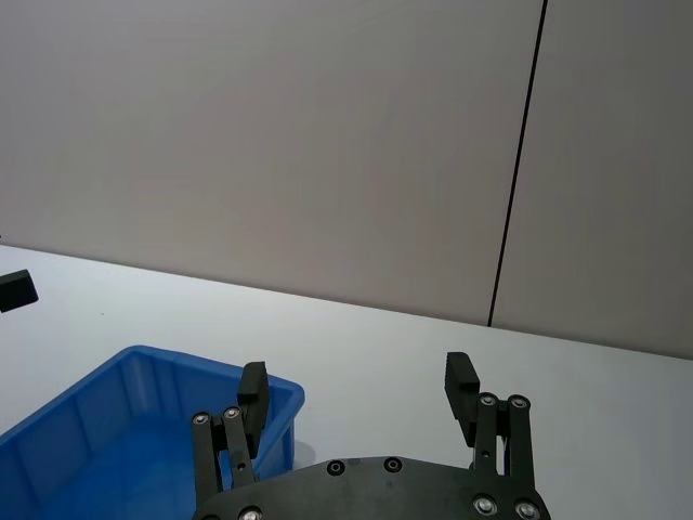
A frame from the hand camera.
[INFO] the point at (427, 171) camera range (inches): 20.9
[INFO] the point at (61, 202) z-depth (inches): 28.2
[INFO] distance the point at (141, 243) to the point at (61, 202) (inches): 6.4
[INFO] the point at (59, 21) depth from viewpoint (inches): 23.4
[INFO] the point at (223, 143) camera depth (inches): 23.4
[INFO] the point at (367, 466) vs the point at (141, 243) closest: point at (367, 466)
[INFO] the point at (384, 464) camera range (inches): 4.1
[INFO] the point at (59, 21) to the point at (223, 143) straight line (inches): 11.4
